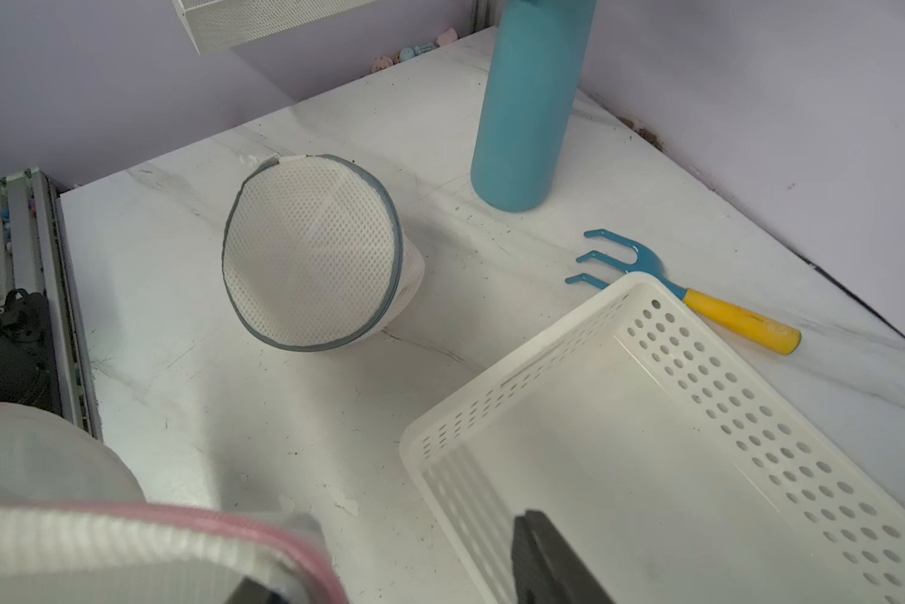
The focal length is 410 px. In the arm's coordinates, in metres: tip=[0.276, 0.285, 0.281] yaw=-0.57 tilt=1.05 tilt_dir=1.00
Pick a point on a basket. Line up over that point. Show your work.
Basket: at (758, 557)
Going straight down, the gripper lands at: (419, 578)
Gap right in the picture: about 0.263 m
Gap up in the picture: about 0.013 m
Picture right, in the arm's axes = (cos(yaw), sin(yaw)) = (cos(-0.57), sin(-0.57)) = (0.842, -0.540)
Picture up, in the arm's axes = (-sin(yaw), cos(yaw)) = (0.540, 0.842)
Move = gap right * picture right + gap up * picture up = 0.263 * (0.842, -0.540) + 0.013 * (0.540, 0.842) = (0.228, -0.131) m
Target = tip + move = (0.276, 0.285) + (0.228, -0.131) = (0.504, 0.154) m
Distance to move = sqrt(0.228^2 + (-0.131)^2) = 0.263 m
Lined up already (within 0.02 m)? 0.263 >= 0.02, so no
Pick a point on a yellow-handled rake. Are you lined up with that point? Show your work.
Yellow-handled rake: at (770, 333)
Going straight down, the gripper lands at: (419, 578)
Gap right in the picture: about 0.332 m
Gap up in the picture: about 0.182 m
Picture right, in the arm's axes = (cos(yaw), sin(yaw)) = (cos(-0.57), sin(-0.57)) = (0.842, -0.540)
Picture up, in the arm's axes = (-sin(yaw), cos(yaw)) = (0.540, 0.842)
Move = gap right * picture right + gap up * picture up = 0.332 * (0.842, -0.540) + 0.182 * (0.540, 0.842) = (0.378, -0.026) m
Target = tip + move = (0.276, 0.285) + (0.378, -0.026) = (0.654, 0.259) m
Distance to move = sqrt(0.378^2 + (-0.026)^2) = 0.379 m
Lined up (within 0.02 m)? 0.379 >= 0.02, so no
